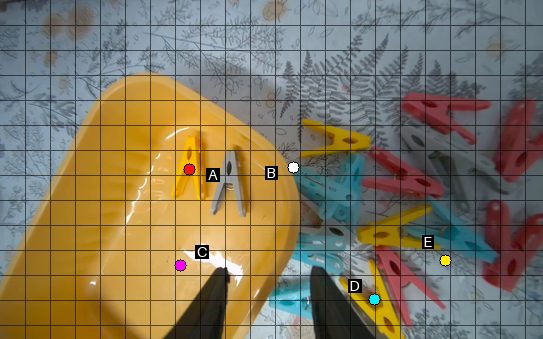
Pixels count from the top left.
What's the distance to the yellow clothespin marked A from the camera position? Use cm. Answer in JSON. {"result_cm": 17.8}
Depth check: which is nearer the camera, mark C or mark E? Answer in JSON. {"result": "mark E"}
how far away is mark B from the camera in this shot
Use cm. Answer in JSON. {"result_cm": 16.3}
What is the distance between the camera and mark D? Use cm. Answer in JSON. {"result_cm": 15.0}
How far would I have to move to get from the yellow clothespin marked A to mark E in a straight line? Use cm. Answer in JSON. {"result_cm": 22.2}
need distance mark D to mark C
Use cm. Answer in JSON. {"result_cm": 17.1}
